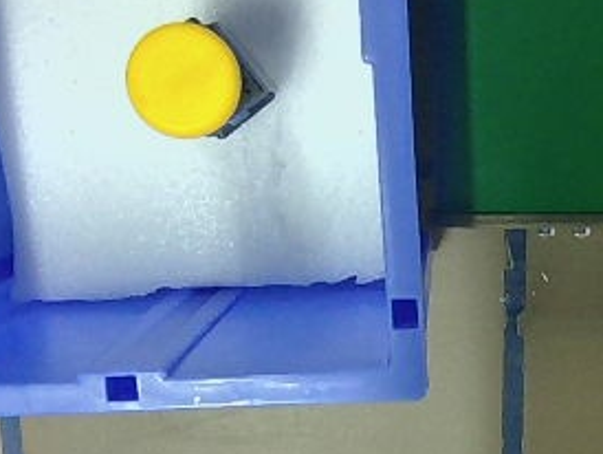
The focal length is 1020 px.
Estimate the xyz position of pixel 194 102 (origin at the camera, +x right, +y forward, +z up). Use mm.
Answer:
(-35, 354, 41)

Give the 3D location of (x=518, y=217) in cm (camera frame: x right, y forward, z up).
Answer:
(8.2, 38.3, 0.4)

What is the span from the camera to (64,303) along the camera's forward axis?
45.3 cm

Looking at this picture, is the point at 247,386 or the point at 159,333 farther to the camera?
the point at 159,333

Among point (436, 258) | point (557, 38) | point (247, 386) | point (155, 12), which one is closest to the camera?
point (247, 386)

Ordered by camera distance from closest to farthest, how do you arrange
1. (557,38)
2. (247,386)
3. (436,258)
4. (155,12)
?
(247,386) → (557,38) → (155,12) → (436,258)

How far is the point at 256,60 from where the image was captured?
0.426 metres

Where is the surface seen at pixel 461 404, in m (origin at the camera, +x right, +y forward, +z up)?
(0.074, 0.468, -0.083)

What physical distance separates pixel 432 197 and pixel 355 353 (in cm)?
7.3

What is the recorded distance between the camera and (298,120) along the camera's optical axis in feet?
1.400

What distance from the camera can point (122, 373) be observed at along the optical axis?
34.4 cm

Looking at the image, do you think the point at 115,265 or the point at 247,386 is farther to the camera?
the point at 115,265

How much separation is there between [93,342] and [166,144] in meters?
0.092

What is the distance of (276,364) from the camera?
1.141ft

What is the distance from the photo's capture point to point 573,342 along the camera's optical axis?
17.96 inches

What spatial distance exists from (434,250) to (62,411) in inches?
7.28

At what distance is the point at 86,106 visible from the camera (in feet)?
1.438

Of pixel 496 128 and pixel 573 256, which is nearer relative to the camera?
pixel 496 128

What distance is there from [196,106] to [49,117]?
11.1 cm

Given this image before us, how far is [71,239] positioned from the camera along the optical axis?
1.468 ft

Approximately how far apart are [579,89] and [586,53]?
1.3 centimetres

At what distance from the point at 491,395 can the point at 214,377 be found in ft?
0.569

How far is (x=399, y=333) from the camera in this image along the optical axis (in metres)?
0.327
